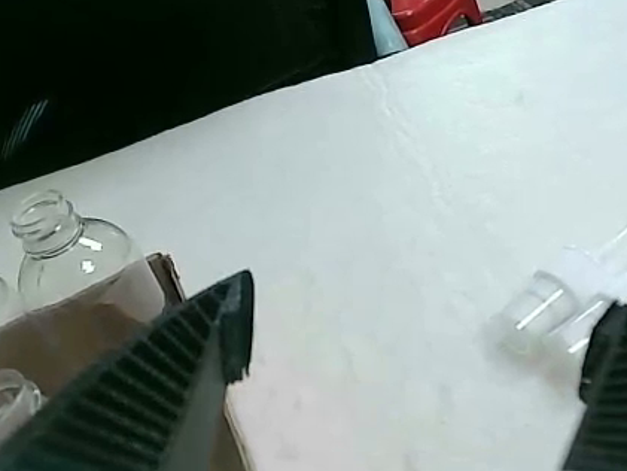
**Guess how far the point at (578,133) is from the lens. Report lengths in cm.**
36.2 cm

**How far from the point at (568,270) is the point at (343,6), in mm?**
469 mm

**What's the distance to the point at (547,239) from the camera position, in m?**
0.312 m

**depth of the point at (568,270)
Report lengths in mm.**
272 mm

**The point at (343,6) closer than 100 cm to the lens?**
yes

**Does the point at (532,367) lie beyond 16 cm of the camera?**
yes

